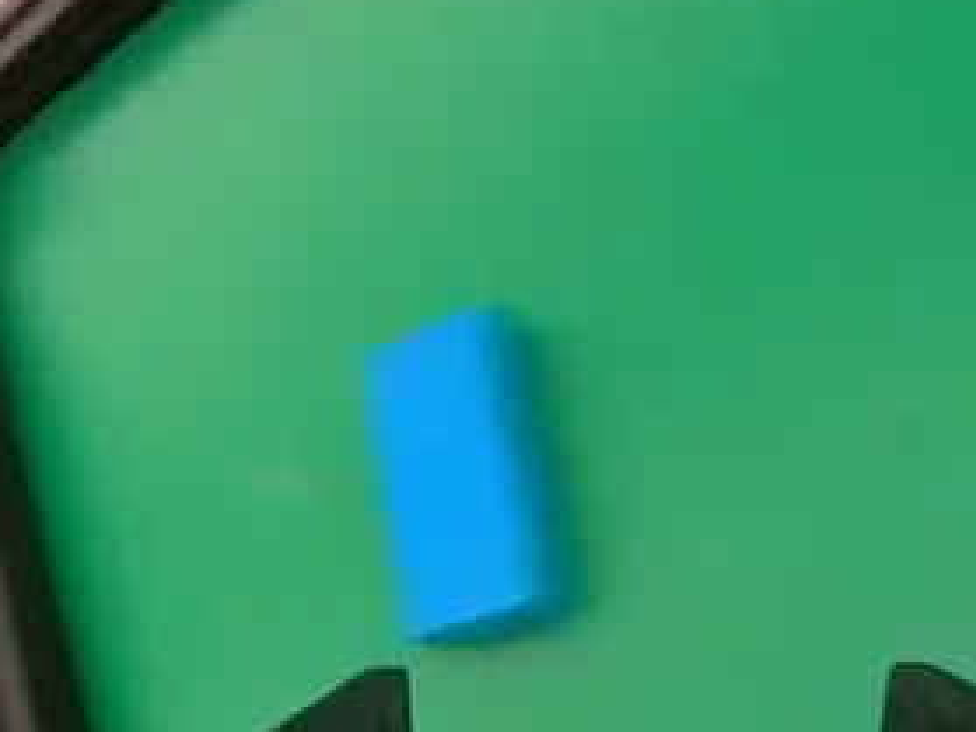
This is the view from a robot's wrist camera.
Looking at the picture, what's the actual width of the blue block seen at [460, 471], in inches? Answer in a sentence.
That'd be about 1.4 inches.

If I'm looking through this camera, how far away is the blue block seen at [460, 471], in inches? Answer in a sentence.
I'd estimate 8.5 inches.

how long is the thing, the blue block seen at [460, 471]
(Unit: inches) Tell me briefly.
around 2.5 inches

